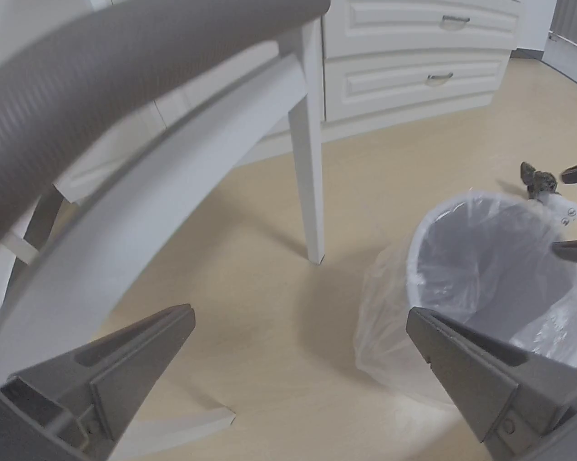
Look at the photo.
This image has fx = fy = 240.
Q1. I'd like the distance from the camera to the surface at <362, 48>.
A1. About 43.5 centimetres

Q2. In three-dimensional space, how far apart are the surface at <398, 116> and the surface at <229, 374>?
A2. About 81.5 centimetres

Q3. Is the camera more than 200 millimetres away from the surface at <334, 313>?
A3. Yes

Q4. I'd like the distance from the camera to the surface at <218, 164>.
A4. About 12.7 centimetres

